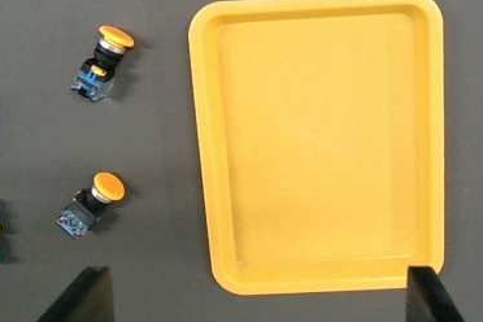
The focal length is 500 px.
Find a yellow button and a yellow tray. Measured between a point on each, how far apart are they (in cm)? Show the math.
Yellow button: at (107, 183), depth ≈ 57.3 cm
Yellow tray: at (318, 91), depth ≈ 55.8 cm
Offset in the image plane ≈ 26.2 cm
Depth offset = 57.3 − 55.8 = 1.5 cm
Distance = √(offset in the image plane² + depth offset²) = √(26.2² + 1.5²) = 26.2 cm
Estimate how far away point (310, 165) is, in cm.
57.4
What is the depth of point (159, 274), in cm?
61.2
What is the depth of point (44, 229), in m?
0.607
